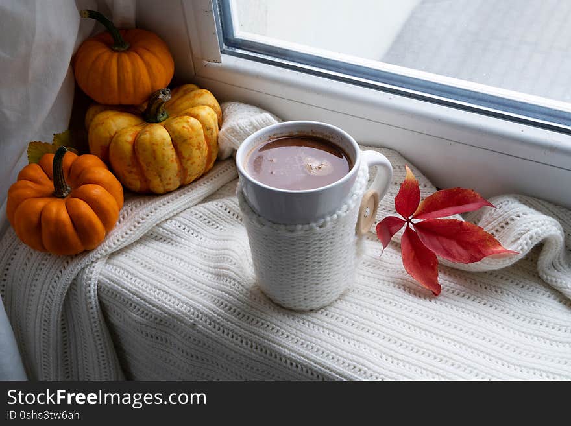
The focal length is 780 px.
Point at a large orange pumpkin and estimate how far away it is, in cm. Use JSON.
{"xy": [158, 139], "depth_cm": 64.5}
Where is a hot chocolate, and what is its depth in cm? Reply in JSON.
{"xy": [297, 163], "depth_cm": 55.1}
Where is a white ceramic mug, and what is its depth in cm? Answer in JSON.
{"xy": [314, 197], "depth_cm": 51.3}
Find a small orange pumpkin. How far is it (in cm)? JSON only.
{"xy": [65, 203], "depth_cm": 62.1}
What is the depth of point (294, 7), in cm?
71.5
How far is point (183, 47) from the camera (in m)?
0.735
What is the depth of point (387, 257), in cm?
65.6
